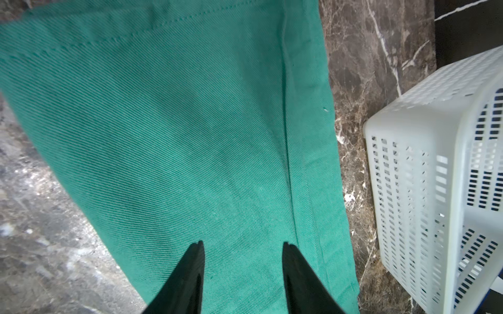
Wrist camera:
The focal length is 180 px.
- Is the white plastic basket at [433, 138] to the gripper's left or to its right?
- right
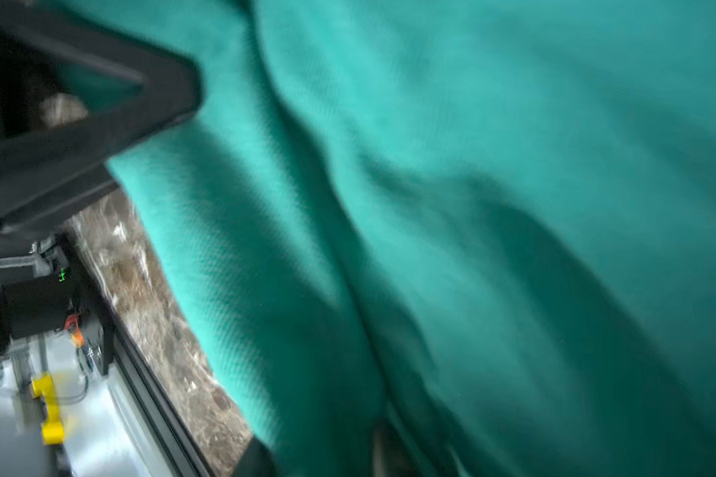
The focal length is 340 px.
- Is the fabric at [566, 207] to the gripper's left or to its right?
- right
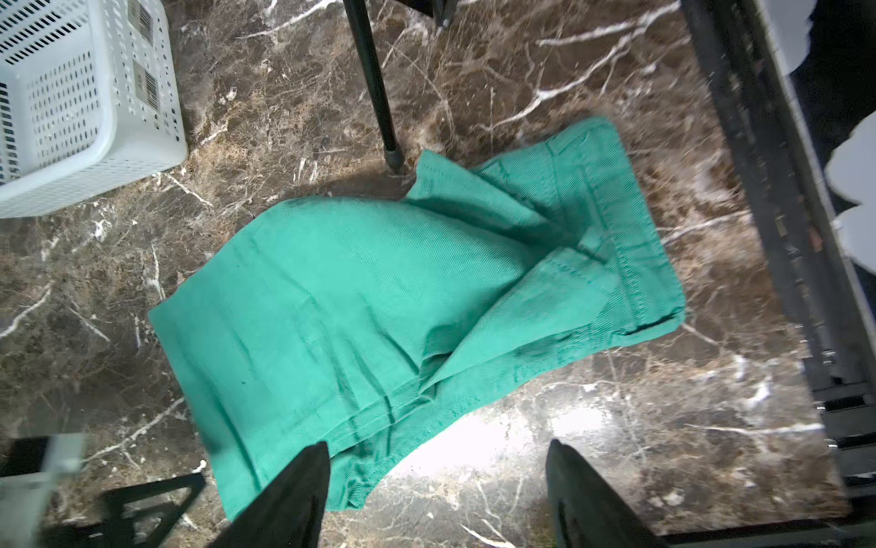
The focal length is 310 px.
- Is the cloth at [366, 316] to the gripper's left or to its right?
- left
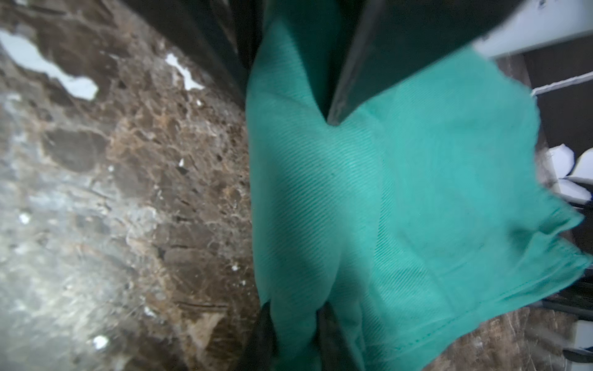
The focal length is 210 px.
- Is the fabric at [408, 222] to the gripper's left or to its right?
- right
